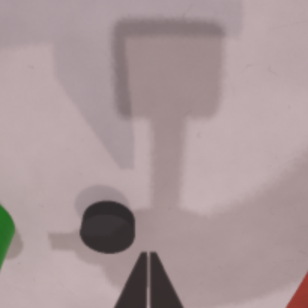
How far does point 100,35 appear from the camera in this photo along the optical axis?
0.117 meters

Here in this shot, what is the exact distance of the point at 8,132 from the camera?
0.136 meters

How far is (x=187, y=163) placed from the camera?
0.148m

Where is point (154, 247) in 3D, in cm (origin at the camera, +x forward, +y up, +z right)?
(17.6, -5.4, 0.0)

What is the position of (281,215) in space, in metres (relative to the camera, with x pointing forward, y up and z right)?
(0.168, -0.035, 0.073)

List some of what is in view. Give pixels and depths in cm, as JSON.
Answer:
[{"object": "cap", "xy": [107, 227], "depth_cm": 15.2}]

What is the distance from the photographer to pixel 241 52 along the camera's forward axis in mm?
122

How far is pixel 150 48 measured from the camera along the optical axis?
12.1 centimetres

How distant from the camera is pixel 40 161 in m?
0.144

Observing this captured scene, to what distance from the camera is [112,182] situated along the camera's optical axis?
5.99 inches

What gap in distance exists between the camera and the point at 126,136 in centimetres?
14.0
